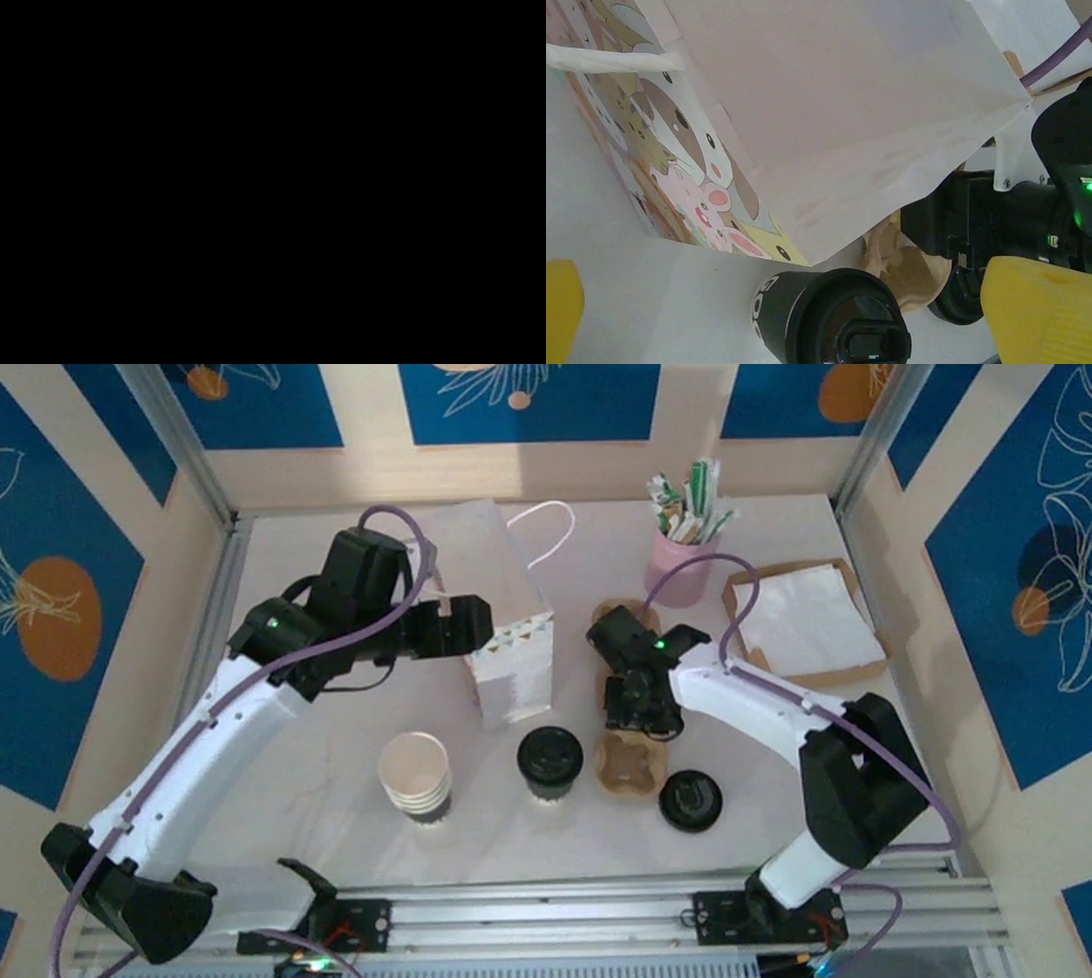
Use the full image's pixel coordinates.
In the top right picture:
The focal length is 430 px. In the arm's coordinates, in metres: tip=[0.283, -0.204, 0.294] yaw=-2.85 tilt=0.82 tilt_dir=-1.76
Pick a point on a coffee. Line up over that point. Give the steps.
Coffee: at (834, 328)
Where the gripper would land: (629, 247)
Error right in the picture ≈ 0.111 m
Error up in the picture ≈ -0.049 m
Picture right, in the arm's axes = (cos(yaw), sin(yaw)) = (cos(-2.85), sin(-2.85)) = (-0.958, -0.287)
Picture up, in the arm's axes = (-sin(yaw), cos(yaw)) = (0.287, -0.958)
Move = error right × picture right + error up × picture up = 0.111 × (-0.958, -0.287) + (-0.049) × (0.287, -0.958) = (-0.120, 0.015) m
Target = tip + move = (0.283, -0.204) + (-0.120, 0.015) = (0.163, -0.189) m
Length of the move = √((-0.120)² + 0.015²) = 0.121 m
Lined up already (within 0.02 m)? 0.121 ≥ 0.02, so no
